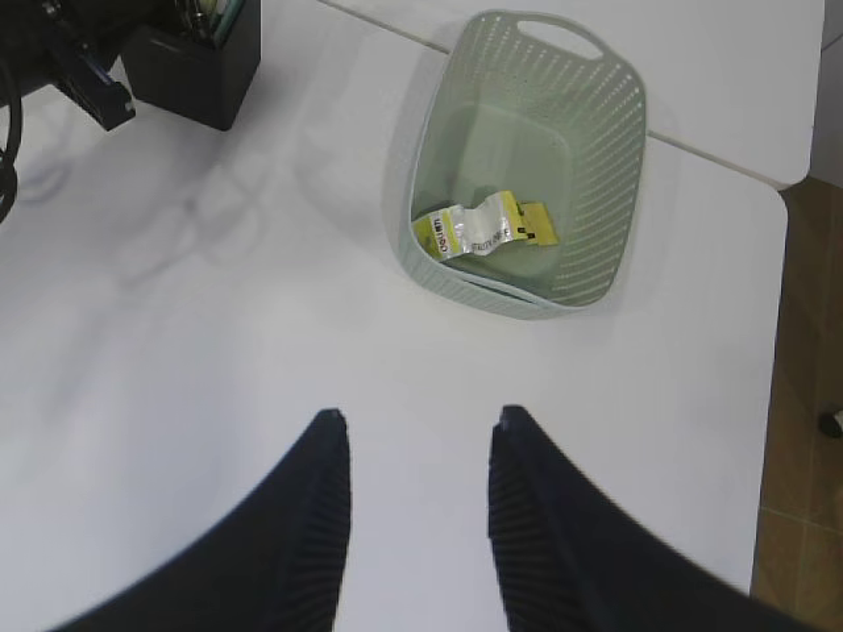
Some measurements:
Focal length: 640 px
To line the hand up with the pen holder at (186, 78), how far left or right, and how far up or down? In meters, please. Translate 0.148 metres left and 0.023 metres up.
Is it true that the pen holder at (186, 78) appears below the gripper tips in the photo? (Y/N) N.
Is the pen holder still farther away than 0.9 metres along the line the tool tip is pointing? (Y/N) N
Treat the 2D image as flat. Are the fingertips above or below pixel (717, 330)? The fingertips appear below pixel (717, 330) in the 2D image.
